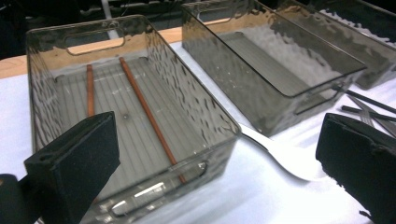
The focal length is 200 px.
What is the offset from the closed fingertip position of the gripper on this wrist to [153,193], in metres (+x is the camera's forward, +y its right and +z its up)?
(0.061, -0.048, -0.063)

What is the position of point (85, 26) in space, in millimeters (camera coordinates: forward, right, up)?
(287, -161, 123)

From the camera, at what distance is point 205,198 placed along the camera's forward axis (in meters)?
0.210

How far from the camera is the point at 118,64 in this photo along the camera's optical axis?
1.142ft

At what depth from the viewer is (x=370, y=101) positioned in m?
0.330

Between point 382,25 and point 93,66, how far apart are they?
57.4 cm

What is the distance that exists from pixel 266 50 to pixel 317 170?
0.264 m

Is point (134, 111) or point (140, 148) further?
point (134, 111)

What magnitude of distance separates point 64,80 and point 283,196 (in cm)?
34.2

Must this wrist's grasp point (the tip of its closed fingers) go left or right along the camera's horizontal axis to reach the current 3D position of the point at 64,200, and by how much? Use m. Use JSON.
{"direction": "left", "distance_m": 0.046}

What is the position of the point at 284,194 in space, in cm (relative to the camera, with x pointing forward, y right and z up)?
(21.9, 9.4, -8.9)

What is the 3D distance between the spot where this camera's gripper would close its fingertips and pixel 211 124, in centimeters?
11.1

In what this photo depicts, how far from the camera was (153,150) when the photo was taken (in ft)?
0.795

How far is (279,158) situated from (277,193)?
0.129ft

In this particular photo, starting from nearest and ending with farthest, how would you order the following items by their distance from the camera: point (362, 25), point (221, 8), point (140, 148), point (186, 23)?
point (140, 148), point (186, 23), point (221, 8), point (362, 25)

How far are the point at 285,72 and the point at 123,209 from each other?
1.109 feet

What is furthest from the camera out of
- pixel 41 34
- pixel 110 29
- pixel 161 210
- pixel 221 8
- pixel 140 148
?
pixel 221 8

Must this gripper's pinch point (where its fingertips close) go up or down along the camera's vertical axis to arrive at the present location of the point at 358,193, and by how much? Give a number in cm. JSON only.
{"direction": "down", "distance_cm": 2.0}

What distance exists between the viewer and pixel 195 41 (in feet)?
1.141

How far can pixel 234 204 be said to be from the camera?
8.21 inches

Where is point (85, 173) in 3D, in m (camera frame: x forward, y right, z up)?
(0.064, -0.036, -0.019)

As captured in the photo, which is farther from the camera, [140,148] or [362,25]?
[362,25]

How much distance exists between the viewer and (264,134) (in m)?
0.266

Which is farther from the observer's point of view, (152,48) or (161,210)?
(152,48)

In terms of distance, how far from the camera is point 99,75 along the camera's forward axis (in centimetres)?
32.4

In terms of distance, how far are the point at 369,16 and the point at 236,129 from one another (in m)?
0.475

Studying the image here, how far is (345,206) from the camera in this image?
216 millimetres
